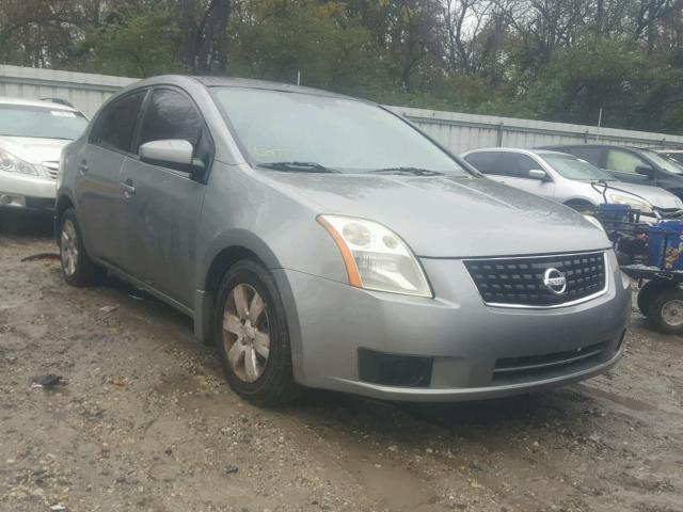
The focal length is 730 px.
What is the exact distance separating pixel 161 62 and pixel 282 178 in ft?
56.1

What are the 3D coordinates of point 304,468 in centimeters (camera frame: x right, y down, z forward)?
(-16, 90, 309)

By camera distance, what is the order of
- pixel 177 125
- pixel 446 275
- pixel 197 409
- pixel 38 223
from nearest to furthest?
1. pixel 446 275
2. pixel 197 409
3. pixel 177 125
4. pixel 38 223

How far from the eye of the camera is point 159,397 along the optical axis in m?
3.78

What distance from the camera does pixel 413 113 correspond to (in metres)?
16.5

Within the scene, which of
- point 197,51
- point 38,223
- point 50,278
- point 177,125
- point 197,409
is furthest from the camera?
point 197,51

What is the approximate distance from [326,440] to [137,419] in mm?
922

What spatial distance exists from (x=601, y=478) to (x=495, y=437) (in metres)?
0.53

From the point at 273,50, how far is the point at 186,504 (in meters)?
20.6

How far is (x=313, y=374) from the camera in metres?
3.24

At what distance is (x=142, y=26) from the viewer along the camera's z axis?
1958 centimetres

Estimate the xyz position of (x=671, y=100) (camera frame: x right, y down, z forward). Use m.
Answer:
(13.39, -6.30, 29.53)

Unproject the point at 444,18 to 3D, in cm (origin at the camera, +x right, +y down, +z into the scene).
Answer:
(523, -1205, 3697)

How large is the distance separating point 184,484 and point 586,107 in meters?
28.4

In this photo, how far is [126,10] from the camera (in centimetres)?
2250

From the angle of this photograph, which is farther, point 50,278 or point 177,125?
point 50,278

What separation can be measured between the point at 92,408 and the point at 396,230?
176 cm

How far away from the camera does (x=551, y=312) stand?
10.6ft

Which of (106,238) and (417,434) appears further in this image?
(106,238)

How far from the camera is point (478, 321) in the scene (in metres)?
3.05

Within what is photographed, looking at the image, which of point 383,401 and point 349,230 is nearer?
point 349,230

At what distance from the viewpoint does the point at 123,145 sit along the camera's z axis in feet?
16.5

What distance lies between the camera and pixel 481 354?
3082 mm
